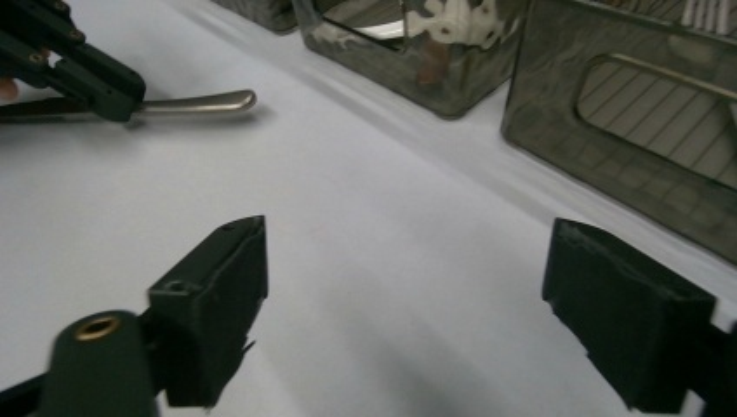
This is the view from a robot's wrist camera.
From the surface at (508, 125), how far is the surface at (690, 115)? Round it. 4 inches
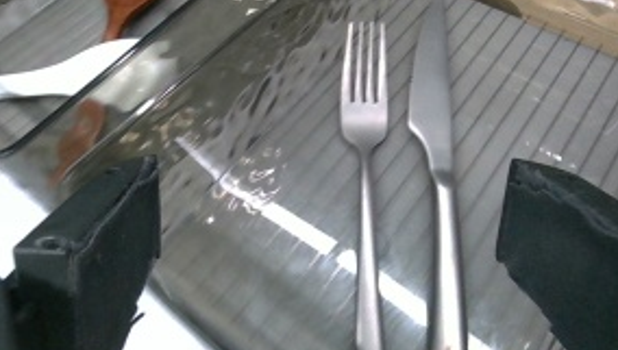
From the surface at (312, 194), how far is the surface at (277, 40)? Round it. 3 inches
